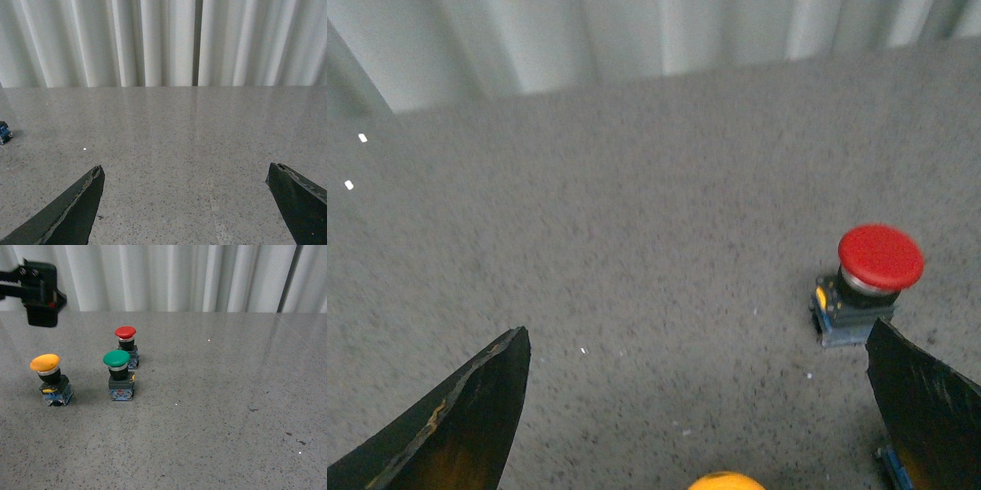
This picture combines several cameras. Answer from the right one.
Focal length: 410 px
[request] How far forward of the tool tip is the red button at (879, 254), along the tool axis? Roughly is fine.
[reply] 9 cm.
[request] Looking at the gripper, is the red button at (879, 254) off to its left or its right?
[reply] Right.
